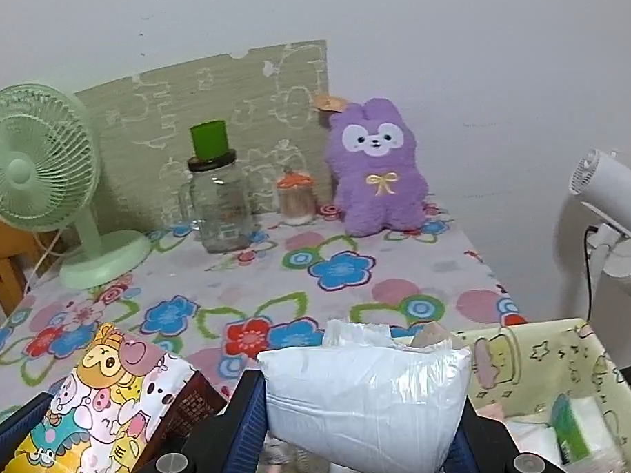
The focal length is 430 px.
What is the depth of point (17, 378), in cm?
38.7
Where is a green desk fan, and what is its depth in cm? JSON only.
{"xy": [36, 176], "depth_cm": 42.9}
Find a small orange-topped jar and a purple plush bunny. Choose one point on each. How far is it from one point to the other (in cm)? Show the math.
Small orange-topped jar: pixel (297, 200), depth ≈ 64.9 cm
Purple plush bunny: pixel (377, 169), depth ≈ 59.1 cm
Difference across the image ≈ 12.5 cm
Depth difference = 64.9 − 59.1 = 5.8 cm
Distance = √(difference across the image² + depth difference²) = √(12.5² + 5.8²) = 13.8 cm
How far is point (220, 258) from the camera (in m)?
0.594
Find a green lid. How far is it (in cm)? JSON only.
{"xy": [209, 141], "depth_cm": 54.1}
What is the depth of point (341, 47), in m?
0.612
